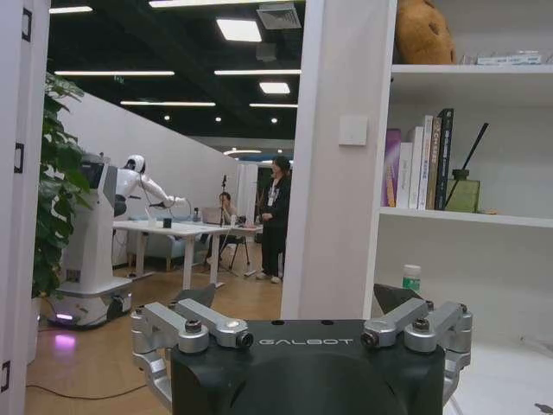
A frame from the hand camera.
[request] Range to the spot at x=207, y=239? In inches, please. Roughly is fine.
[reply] 198in
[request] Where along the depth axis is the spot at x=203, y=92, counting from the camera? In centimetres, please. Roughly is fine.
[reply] 661cm
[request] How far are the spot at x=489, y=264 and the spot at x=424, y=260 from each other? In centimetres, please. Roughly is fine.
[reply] 18cm
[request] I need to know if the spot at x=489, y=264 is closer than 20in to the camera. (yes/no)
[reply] no
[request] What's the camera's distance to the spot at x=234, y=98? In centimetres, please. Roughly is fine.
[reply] 656cm
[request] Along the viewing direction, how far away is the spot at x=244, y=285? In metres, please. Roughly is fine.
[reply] 4.19m
